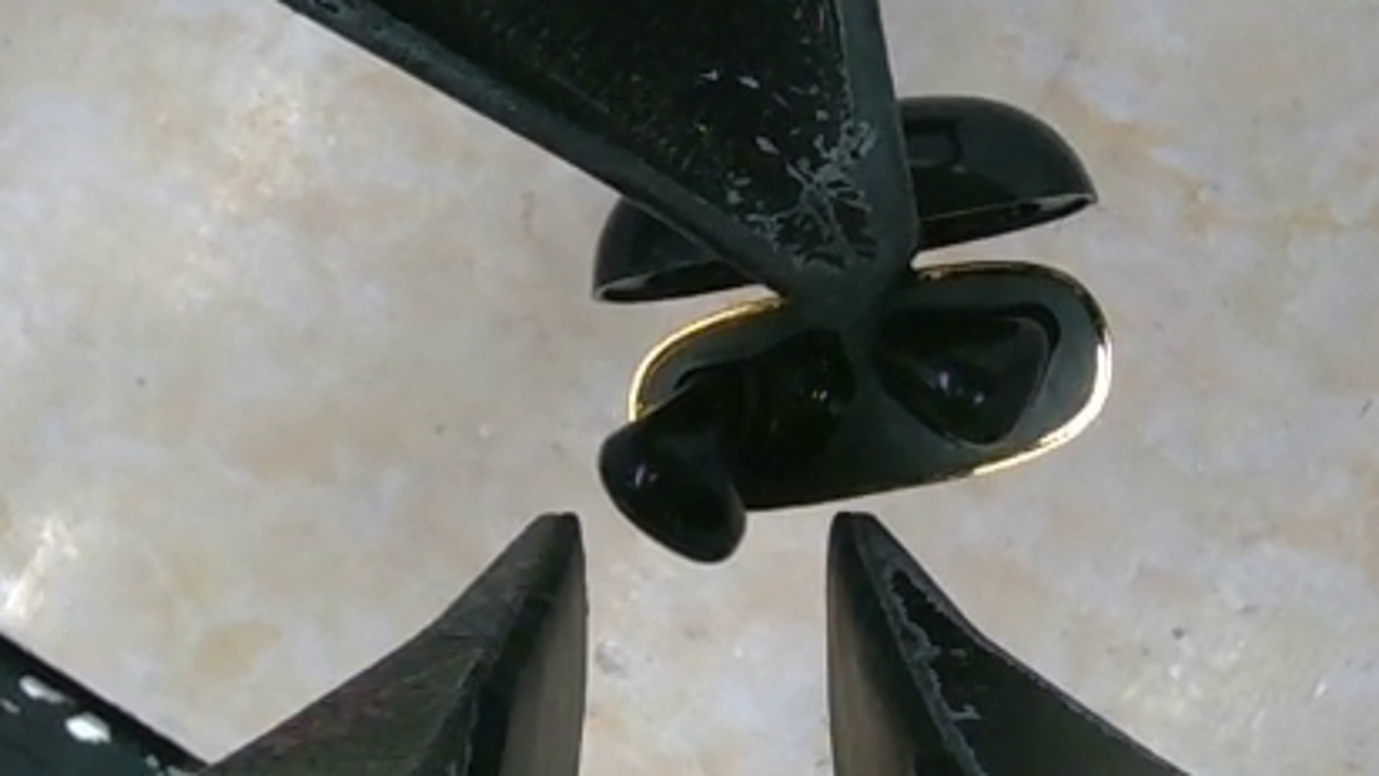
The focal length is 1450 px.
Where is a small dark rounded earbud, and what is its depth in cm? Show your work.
Position in the image: (955, 359)
Endpoints: (878, 377), (1045, 377)
Span in pixels = 1045 − 878 = 167 px
Actual span ≈ 1.8 cm
Distance = focal length × actual span ÷ span in pixels = 1450 × 1.8 ÷ 167 = 15.6 cm
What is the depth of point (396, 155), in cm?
38.0
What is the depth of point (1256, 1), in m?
0.36
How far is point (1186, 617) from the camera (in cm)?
35.9
